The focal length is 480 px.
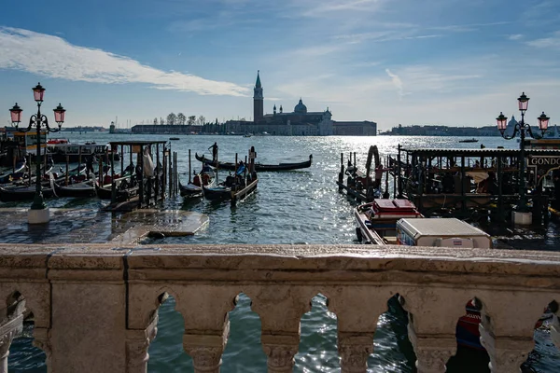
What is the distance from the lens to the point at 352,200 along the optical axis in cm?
2672

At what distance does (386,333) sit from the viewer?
26.9 ft

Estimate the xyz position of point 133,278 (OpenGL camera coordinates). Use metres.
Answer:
(-0.66, -0.42, -2.17)

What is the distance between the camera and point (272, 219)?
20297 mm

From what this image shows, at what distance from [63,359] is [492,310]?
1.94 m

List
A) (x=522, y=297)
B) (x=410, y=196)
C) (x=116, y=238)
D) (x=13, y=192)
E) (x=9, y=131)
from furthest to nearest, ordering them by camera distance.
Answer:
(x=9, y=131) → (x=13, y=192) → (x=410, y=196) → (x=116, y=238) → (x=522, y=297)

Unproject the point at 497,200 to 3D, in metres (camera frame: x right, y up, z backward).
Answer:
(7.42, -0.46, -16.39)

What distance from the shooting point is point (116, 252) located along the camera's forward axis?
2.24 metres

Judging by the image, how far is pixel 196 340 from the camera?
2.15 meters

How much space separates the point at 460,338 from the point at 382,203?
5714 mm

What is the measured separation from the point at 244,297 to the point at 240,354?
2.41 metres

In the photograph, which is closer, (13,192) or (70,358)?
(70,358)

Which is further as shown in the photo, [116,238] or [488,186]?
[488,186]

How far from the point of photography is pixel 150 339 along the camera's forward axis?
231cm

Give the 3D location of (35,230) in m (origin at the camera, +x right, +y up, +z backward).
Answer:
(-6.93, -1.26, -13.62)

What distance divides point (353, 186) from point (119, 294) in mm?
27472

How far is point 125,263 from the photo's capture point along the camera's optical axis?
2.16 m

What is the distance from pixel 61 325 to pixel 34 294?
7.5 inches

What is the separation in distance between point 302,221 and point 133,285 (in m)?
17.9

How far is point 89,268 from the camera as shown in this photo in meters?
2.17

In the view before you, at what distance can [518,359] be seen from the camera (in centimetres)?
206

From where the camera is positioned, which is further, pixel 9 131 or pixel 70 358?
pixel 9 131

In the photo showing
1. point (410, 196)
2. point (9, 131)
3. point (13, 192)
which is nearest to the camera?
point (410, 196)
